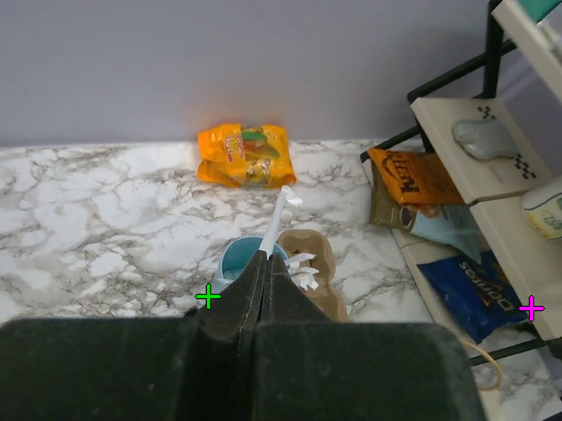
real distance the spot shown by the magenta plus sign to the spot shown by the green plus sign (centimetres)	52.0
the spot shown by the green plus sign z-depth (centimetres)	60.8
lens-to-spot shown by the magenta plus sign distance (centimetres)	52.0
